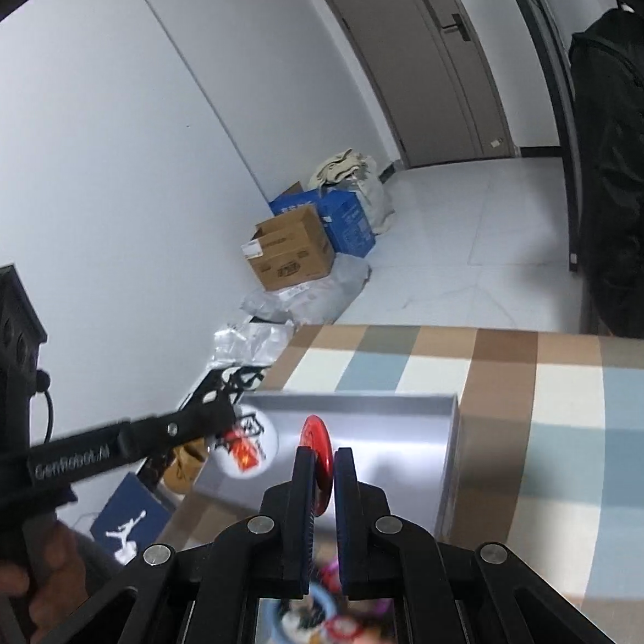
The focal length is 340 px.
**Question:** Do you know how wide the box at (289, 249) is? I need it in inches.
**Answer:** approx. 11.3 in

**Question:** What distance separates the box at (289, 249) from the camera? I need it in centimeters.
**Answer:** approx. 109.6 cm

